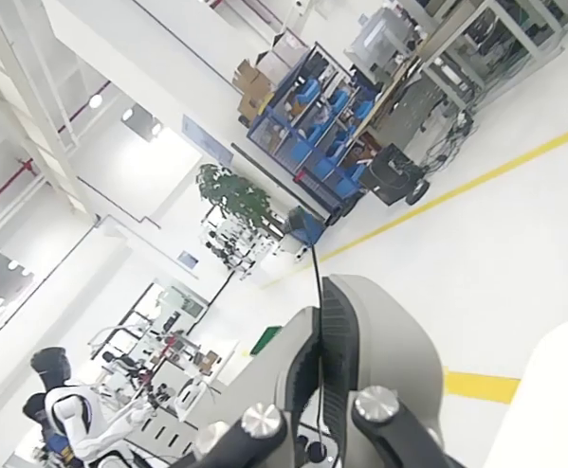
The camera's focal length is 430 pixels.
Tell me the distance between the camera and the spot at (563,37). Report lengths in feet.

10.7 ft

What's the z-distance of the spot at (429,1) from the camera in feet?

13.1 ft

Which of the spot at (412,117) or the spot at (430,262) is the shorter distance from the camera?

The spot at (430,262)

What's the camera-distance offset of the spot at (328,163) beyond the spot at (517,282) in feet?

10.6 ft

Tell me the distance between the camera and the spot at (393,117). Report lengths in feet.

14.2 ft

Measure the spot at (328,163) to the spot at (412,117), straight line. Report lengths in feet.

3.5 ft

